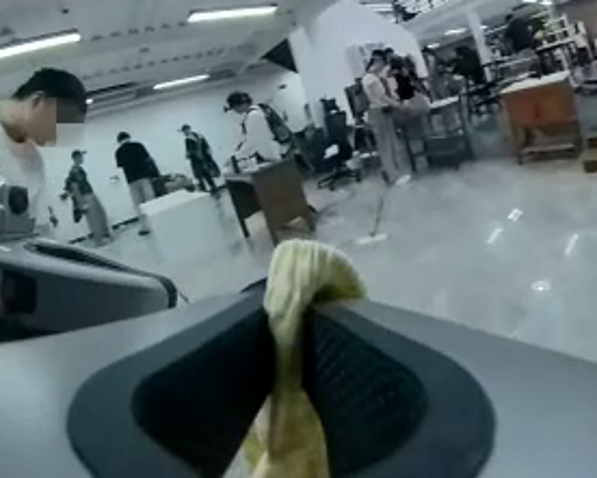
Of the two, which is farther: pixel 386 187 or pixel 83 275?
pixel 386 187

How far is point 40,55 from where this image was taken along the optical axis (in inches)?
113.33

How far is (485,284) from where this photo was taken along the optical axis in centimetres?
163.1

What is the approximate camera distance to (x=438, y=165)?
3623 millimetres

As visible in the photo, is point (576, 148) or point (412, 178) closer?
point (576, 148)

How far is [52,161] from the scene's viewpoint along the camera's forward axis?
13.520ft

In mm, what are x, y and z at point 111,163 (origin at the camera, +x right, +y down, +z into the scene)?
(-2888, -1027, 4560)

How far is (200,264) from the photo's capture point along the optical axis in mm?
3348

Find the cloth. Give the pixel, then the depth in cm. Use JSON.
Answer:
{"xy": [284, 427], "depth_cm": 11.7}

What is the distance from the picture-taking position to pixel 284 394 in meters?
0.118

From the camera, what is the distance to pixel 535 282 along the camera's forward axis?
1472 mm

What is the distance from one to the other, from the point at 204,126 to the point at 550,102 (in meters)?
4.650

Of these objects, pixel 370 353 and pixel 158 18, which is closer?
pixel 370 353

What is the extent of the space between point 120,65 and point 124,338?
541.1 cm

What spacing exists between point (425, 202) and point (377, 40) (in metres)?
3.352

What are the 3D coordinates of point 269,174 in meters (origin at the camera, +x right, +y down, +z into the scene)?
(-0.260, -0.562, 2.853)

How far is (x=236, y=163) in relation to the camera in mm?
3098

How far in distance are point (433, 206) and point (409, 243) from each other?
0.611 metres
